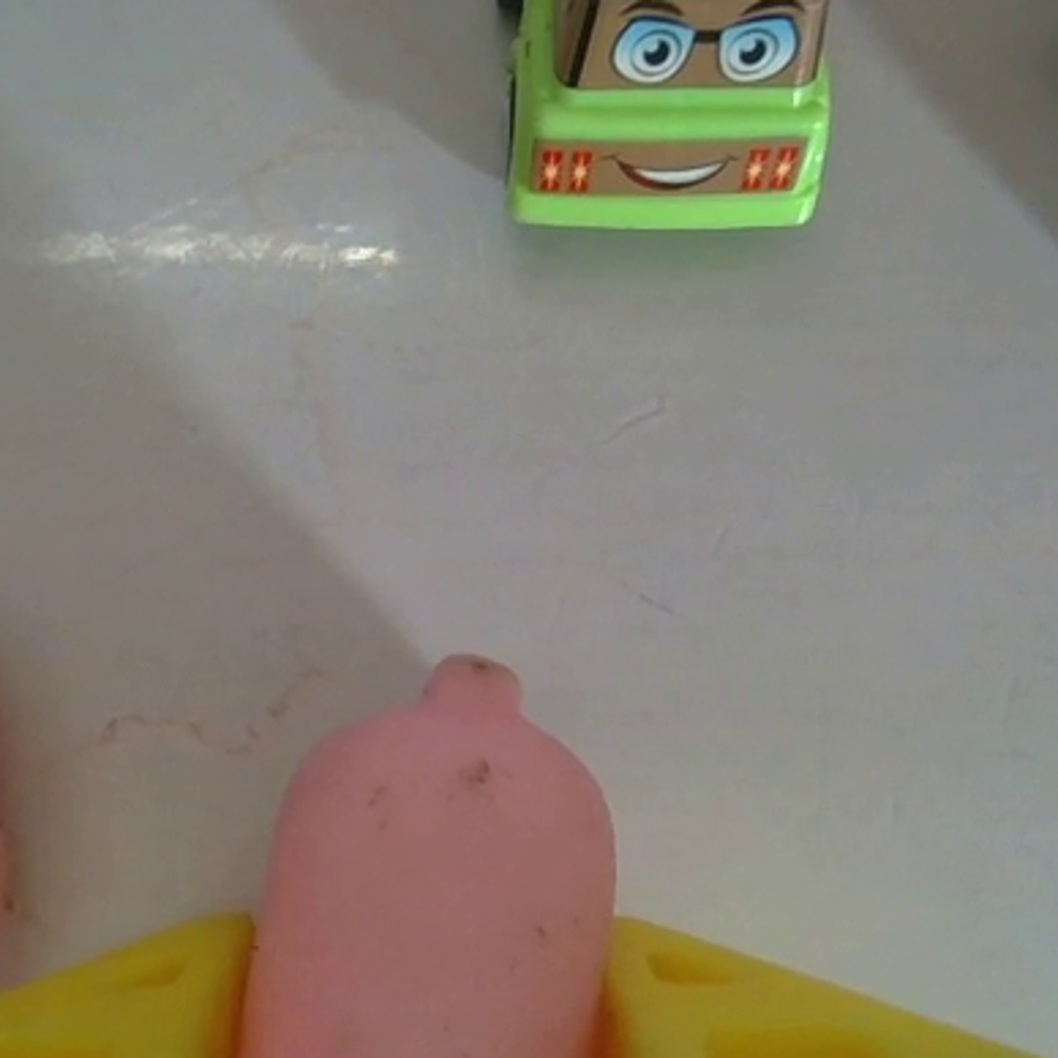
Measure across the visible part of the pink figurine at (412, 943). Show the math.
Actual size ≈ 2.5 cm
Opposite edges: (257, 943), (606, 943)
Size in pixels = 606 − 257 = 349 px
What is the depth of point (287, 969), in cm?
7.5
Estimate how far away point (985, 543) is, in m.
0.104
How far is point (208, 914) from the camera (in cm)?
9.0
